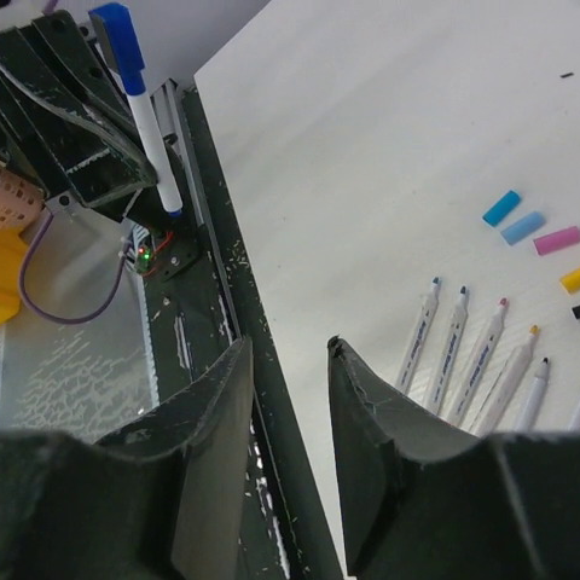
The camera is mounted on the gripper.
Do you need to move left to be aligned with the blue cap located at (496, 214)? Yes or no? no
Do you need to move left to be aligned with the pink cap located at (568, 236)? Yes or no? no
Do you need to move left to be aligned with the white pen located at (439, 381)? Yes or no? no
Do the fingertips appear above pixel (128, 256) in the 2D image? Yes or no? No.
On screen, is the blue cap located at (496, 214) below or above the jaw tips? In the photo, the blue cap located at (496, 214) is above the jaw tips.
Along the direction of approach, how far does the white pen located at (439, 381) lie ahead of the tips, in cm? The gripper's remaining advance to be level with the white pen located at (439, 381) is 9.1 cm.
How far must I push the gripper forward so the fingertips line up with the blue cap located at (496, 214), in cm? The blue cap located at (496, 214) lies ahead of the gripper tips, along the gripper axis, by 20.7 cm.
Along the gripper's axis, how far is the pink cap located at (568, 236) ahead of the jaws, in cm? To be level with the pink cap located at (568, 236), the gripper must still advance 16.5 cm.
